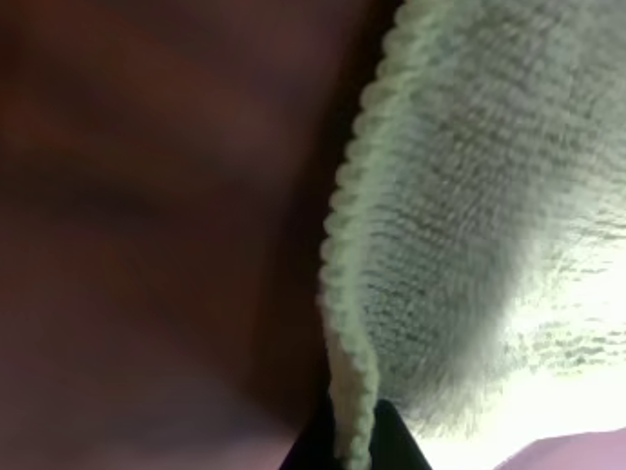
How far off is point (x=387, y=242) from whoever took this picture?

77 mm.

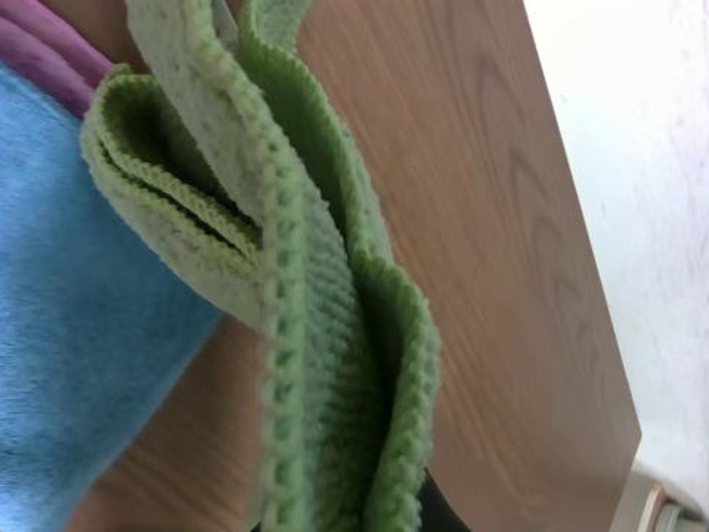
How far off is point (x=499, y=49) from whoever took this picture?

458 mm.

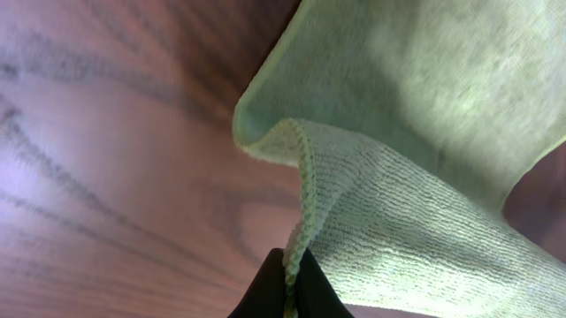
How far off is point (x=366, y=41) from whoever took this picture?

146 mm.

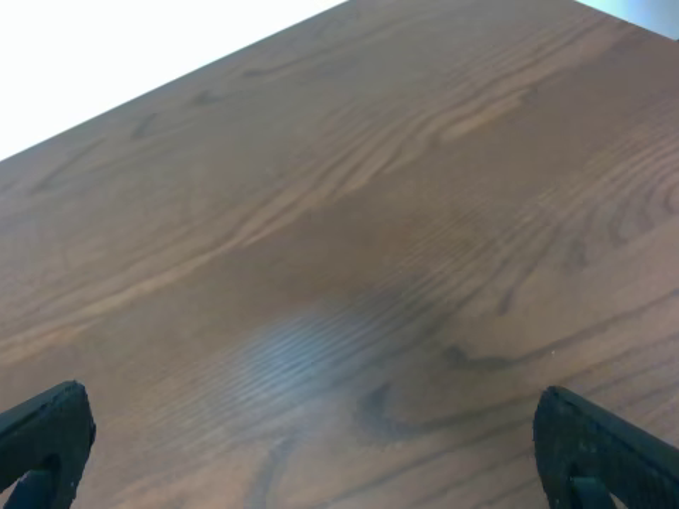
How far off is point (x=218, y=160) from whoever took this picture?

514 mm.

